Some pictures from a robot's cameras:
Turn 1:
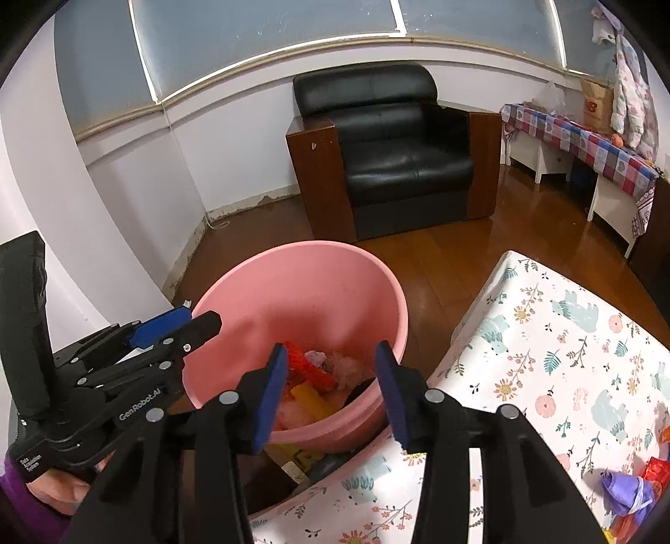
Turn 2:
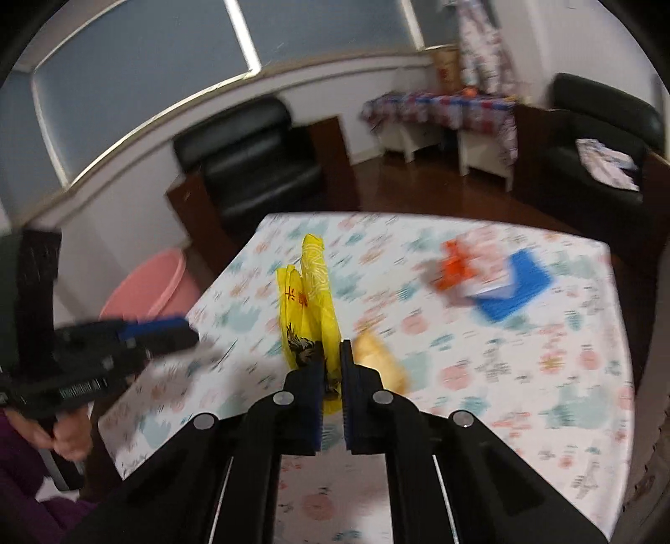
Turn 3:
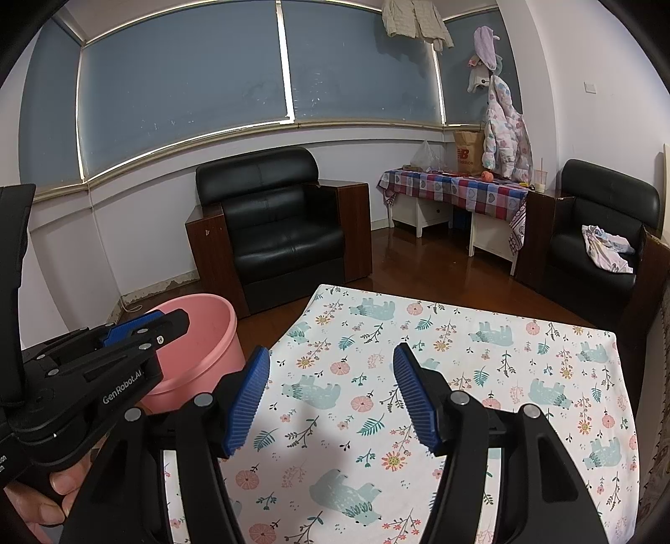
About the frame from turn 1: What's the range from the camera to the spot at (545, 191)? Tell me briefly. Looks like 1220 millimetres.
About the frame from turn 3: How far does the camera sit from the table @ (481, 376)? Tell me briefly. Maybe 246 millimetres.
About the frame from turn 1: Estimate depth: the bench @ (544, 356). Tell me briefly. Roughly 170 millimetres.
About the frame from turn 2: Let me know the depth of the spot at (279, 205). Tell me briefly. Roughly 1156 millimetres.
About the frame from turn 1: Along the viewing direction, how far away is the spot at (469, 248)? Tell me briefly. I'd estimate 983 millimetres.
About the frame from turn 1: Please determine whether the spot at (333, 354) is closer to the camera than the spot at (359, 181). yes
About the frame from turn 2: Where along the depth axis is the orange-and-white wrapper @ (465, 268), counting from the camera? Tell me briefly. Maybe 192 millimetres.
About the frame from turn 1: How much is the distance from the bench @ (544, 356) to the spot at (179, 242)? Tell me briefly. Around 1622 millimetres.
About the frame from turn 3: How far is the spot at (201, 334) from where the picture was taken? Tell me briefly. Roughly 430 millimetres.
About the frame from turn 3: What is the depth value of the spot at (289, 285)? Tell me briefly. Looks like 1264 millimetres.
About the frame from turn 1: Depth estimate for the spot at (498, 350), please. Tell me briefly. Approximately 188 millimetres.
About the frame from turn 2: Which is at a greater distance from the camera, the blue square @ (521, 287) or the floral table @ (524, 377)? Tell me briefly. The blue square is the farther one.
